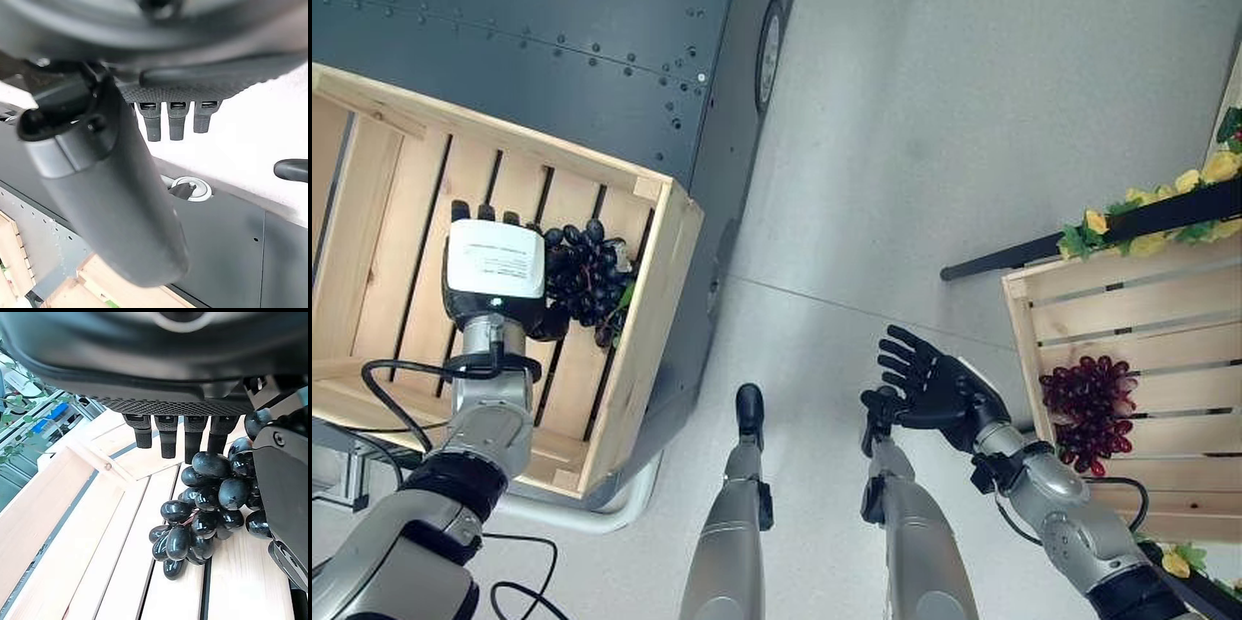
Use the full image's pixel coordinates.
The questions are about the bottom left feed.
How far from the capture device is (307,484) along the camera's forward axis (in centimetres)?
5.8

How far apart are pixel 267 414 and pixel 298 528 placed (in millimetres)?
71

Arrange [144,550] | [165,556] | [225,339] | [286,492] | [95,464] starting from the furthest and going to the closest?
[95,464]
[144,550]
[165,556]
[286,492]
[225,339]

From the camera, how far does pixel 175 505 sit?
0.160 m

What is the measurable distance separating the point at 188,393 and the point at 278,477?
1.82 inches

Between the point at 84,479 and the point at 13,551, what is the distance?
0.134 metres

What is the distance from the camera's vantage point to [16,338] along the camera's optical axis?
1.99 inches

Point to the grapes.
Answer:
[209, 505]

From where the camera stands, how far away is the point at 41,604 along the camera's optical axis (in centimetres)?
24.3

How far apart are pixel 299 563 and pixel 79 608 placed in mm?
250

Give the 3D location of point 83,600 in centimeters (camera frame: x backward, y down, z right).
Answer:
(-24.0, 16.2, -8.4)

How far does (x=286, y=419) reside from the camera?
0.059m

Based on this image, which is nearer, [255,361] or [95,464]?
[255,361]

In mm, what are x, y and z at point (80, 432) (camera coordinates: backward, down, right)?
(-348, -57, -122)

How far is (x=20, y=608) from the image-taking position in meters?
0.230

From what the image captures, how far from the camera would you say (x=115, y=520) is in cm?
32.1

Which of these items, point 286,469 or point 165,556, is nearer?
point 286,469

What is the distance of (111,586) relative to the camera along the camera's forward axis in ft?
0.724
